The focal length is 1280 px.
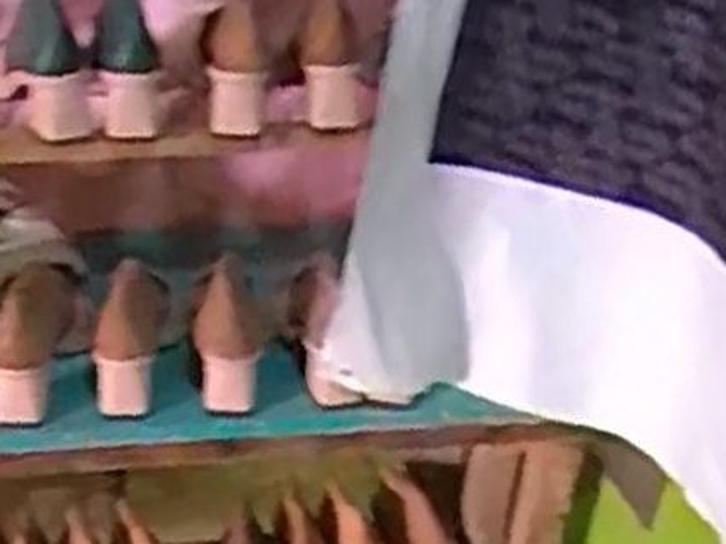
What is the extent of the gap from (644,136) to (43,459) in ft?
2.135

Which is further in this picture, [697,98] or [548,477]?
[548,477]

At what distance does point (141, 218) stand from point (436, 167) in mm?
496

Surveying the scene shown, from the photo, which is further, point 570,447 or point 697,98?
point 570,447

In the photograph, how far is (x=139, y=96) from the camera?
4.260 ft

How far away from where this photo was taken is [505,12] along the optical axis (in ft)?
4.137

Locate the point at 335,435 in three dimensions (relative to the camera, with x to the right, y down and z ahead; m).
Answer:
(-0.028, 0.162, 1.263)

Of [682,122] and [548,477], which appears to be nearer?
[682,122]

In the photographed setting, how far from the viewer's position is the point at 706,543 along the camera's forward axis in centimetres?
143.1

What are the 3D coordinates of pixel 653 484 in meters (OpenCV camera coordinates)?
(0.309, 0.229, 1.399)

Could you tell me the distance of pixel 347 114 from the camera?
1.359m

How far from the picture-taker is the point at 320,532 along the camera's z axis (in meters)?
1.636

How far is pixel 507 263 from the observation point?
1.352 metres

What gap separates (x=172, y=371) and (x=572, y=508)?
499 millimetres

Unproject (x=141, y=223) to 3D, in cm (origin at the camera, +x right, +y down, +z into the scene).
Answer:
(-28.3, -6.2, 161.6)

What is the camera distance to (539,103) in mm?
1259

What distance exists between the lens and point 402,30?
3.919ft

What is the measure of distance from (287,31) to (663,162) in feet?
1.427

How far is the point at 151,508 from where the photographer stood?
1896 mm

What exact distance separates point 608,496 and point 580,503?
3.2 cm

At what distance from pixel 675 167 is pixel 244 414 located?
478mm
